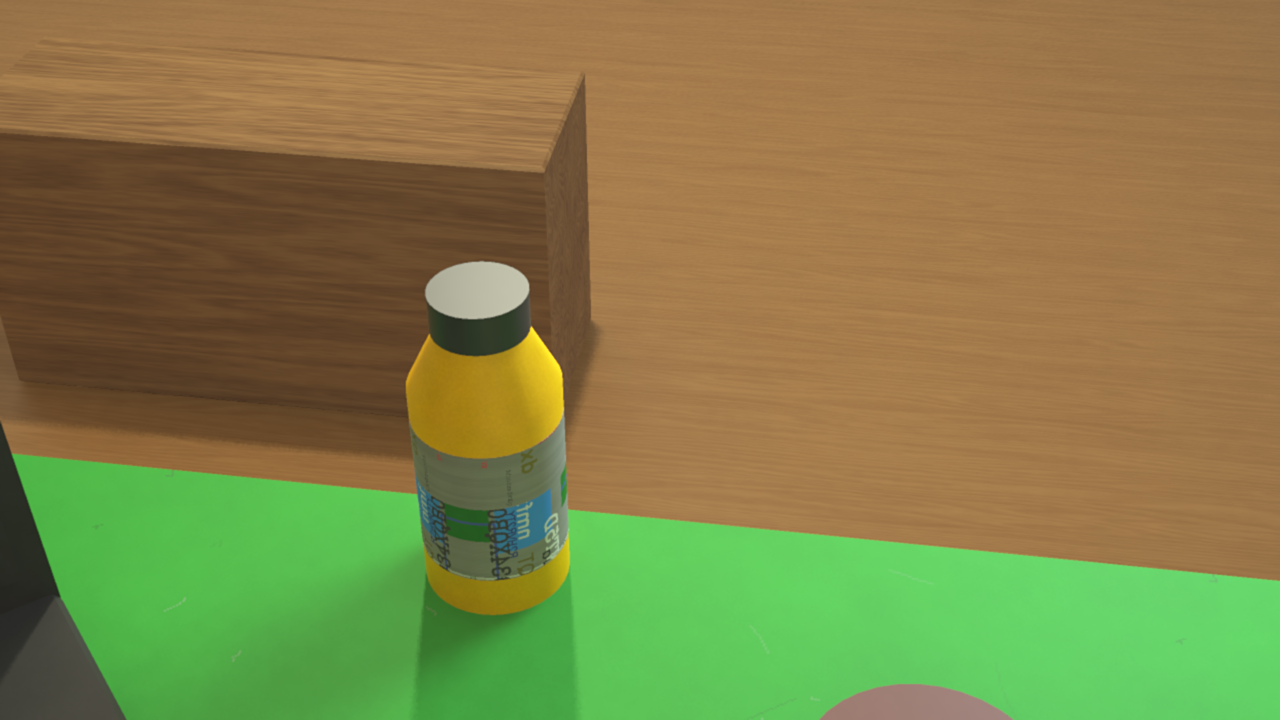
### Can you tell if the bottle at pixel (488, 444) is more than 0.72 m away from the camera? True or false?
false

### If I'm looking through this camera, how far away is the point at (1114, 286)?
2.28 m

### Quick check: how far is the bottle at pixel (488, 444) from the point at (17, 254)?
1.69 m

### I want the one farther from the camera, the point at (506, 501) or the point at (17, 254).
the point at (17, 254)

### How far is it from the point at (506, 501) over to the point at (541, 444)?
0.02 m

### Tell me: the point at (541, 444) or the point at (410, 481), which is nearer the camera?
the point at (541, 444)

